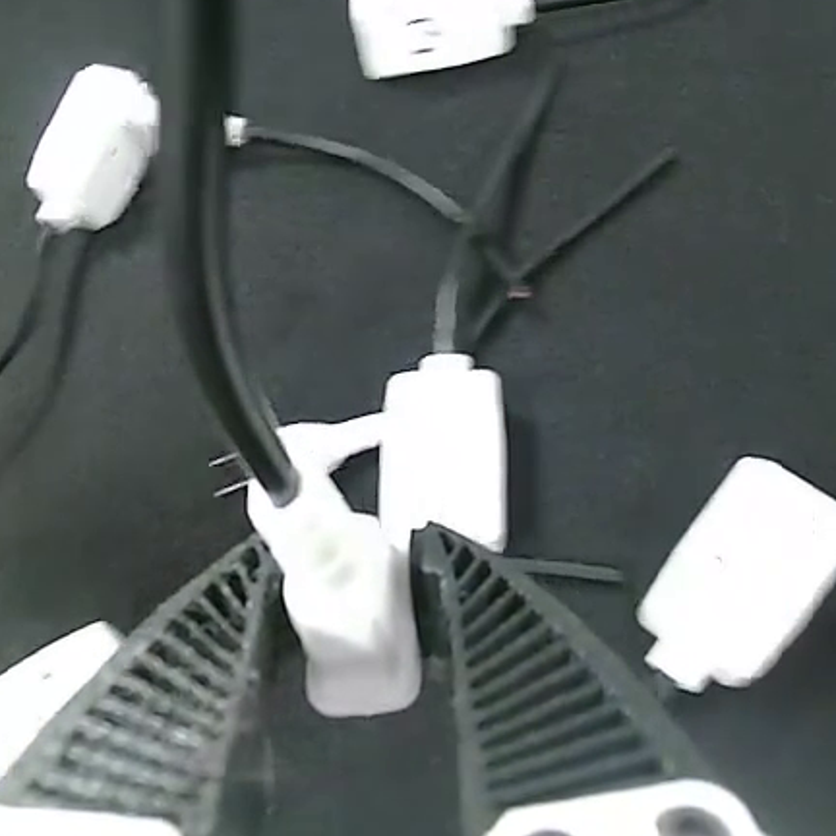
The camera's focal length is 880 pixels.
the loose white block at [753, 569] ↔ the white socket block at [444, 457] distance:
7.9 cm.
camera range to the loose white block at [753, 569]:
20.5 cm.
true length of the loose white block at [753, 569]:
5.7 cm.
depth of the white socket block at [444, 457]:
22.9 cm.
